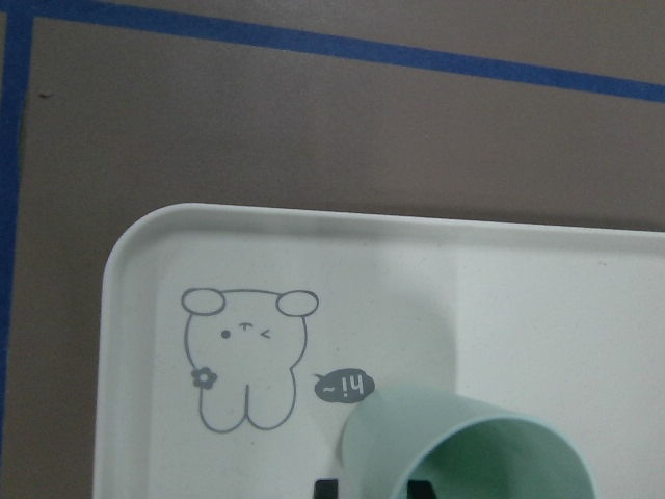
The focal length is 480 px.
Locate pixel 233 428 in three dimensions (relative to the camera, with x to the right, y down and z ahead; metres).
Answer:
(-0.044, 0.080, 0.212)

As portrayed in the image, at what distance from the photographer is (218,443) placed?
211 mm

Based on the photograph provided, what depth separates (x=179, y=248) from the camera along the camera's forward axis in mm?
207

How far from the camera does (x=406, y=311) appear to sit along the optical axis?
23.0cm

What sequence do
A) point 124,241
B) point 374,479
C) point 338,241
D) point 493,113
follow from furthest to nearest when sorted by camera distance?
point 493,113, point 338,241, point 124,241, point 374,479

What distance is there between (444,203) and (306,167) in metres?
0.071

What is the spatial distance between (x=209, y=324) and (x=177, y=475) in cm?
6.6

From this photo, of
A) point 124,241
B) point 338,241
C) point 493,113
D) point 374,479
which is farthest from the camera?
point 493,113

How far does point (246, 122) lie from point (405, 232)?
9.0 cm

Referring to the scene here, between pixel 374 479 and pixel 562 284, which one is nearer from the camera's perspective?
pixel 374 479

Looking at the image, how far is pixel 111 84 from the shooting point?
0.677 ft

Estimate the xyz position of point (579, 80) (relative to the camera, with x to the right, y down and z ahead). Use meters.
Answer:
(0.132, -0.090, 0.256)

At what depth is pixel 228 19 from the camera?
0.713ft

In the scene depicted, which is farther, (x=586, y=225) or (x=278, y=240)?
(x=586, y=225)

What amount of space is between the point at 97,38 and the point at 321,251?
0.133 metres

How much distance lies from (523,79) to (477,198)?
0.222ft

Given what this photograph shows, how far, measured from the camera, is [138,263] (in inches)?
7.99

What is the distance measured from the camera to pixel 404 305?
0.230 meters

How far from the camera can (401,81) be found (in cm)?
23.5

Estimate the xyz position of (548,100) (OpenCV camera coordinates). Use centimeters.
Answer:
(11.3, -7.8, 25.2)

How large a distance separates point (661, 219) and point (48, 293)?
1.023 feet

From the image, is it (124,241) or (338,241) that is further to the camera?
(338,241)

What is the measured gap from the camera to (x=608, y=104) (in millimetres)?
260
